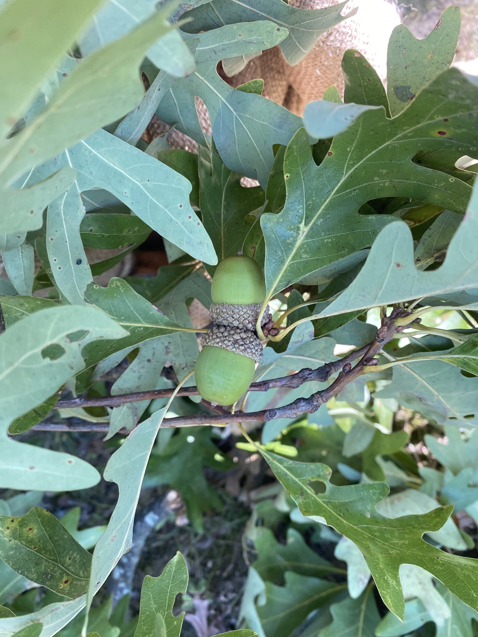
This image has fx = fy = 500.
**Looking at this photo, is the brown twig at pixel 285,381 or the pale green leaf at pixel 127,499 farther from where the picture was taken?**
The brown twig

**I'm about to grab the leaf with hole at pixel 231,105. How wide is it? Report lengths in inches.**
2.7 in

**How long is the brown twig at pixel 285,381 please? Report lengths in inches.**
5.3 in

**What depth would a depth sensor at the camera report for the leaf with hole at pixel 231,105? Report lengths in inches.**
6.6 in

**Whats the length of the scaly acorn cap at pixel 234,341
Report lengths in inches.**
0.8 in

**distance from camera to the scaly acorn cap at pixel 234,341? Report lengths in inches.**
6.4 in

